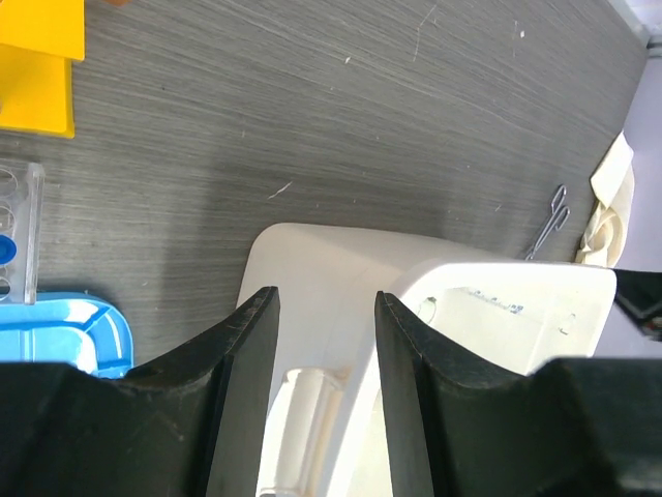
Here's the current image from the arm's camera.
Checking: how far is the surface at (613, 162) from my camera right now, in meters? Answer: About 0.717 m.
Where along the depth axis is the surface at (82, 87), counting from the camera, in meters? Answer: About 0.237 m.
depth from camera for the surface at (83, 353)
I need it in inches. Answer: About 10.8 in.
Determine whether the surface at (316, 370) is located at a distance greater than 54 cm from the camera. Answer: No.
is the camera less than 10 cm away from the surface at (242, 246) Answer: No.
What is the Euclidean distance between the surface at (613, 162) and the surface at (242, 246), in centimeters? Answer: About 71.0 cm.
